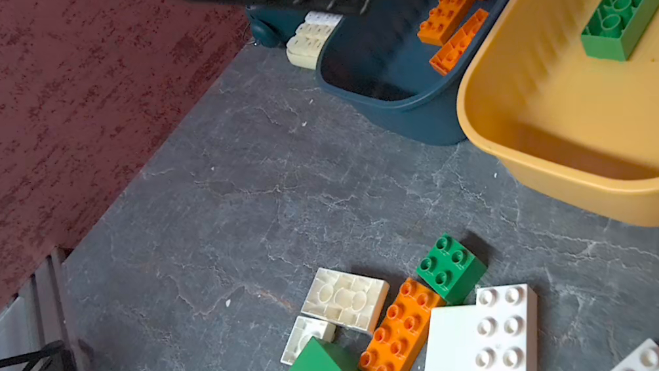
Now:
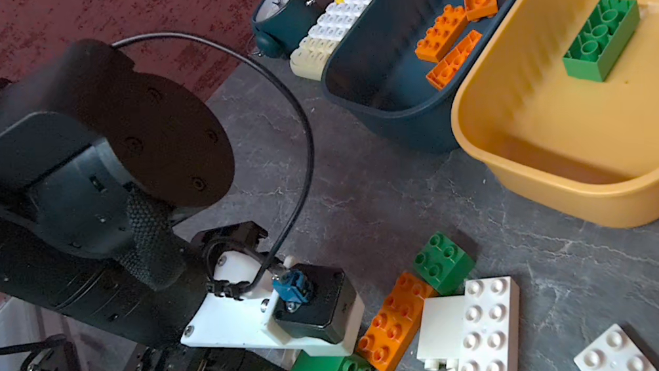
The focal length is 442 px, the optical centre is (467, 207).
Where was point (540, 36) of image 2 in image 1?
[554, 12]
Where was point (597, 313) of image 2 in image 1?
[626, 325]
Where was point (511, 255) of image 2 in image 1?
[526, 258]
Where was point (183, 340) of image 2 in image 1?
moved
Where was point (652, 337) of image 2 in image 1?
out of view
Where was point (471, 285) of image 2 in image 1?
[483, 293]
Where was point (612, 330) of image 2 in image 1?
[646, 347]
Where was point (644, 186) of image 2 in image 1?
out of view
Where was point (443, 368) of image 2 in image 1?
out of view
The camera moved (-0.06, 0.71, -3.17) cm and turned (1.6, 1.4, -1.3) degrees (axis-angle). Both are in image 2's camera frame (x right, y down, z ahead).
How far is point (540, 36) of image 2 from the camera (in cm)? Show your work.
In image 1: (554, 12)
Lens distortion: small, but non-square pixels can throw off triangulation
Depth by eye ≈ 36.1 cm
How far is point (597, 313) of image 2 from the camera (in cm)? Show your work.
In image 1: (626, 325)
Lens distortion: small, but non-square pixels can throw off triangulation
Depth by eye ≈ 26.8 cm
